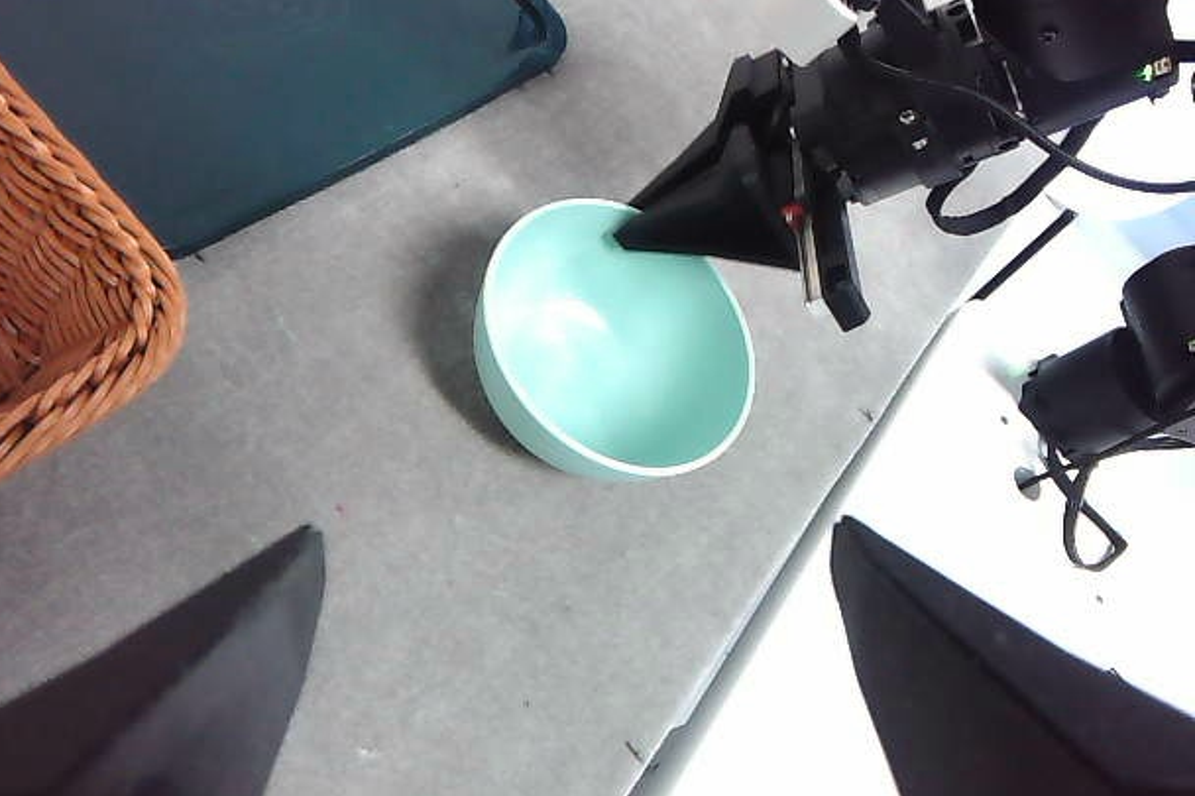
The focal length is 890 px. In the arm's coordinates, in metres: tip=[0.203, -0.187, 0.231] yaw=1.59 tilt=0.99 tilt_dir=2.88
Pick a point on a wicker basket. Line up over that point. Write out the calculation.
Wicker basket: at (61, 305)
Spot straight below the gripper: (328, 759)
Error right in the picture ≈ -0.107 m
Error up in the picture ≈ 0.118 m
Picture right, in the arm's axes = (cos(yaw), sin(yaw)) = (cos(1.59), sin(1.59)) = (-0.019, 1.000)
Picture up, in the arm's axes = (-sin(yaw), cos(yaw)) = (-1.000, -0.019)
Move = error right * picture right + error up * picture up = -0.107 * (-0.019, 1.000) + 0.118 * (-1.000, -0.019) = (-0.116, -0.109) m
New position = tip + move = (0.203, -0.187) + (-0.116, -0.109) = (0.087, -0.296) m
Distance to move = sqrt((-0.116)^2 + (-0.109)^2) = 0.159 m
Lined up to begin with (within 0.02 m)? 0.159 >= 0.02, so no
